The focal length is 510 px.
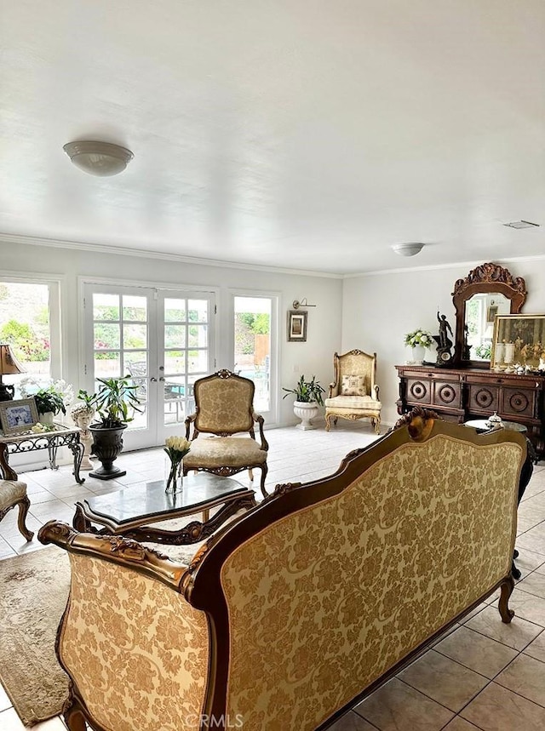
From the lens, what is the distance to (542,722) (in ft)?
6.26

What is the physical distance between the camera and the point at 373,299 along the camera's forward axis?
25.5 ft

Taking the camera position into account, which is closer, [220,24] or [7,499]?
[220,24]

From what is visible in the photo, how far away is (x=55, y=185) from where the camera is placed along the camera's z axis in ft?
10.3

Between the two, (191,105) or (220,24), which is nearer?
(220,24)

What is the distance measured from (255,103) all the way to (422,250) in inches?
158

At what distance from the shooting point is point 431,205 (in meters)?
3.53

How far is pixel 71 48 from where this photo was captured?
5.14 feet

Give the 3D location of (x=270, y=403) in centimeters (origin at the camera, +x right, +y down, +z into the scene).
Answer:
(-3, 56, 746)

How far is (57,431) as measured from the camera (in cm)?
443

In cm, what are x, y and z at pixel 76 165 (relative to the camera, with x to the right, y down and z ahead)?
(-96, -98, 249)

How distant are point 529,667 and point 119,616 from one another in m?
1.86

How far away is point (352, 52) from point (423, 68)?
264mm

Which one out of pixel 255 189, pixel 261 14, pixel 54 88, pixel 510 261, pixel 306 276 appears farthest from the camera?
pixel 306 276

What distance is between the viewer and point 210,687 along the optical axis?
1269mm

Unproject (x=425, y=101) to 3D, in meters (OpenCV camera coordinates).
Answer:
(0.58, -1.00, 1.93)

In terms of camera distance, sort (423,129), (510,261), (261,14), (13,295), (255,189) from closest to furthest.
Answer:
(261,14)
(423,129)
(255,189)
(13,295)
(510,261)

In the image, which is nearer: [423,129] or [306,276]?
[423,129]

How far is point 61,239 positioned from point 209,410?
229 centimetres

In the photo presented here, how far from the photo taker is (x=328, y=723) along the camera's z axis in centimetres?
164

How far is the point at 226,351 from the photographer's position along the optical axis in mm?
6809

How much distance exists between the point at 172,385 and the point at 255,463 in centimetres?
244

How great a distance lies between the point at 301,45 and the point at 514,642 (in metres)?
2.66
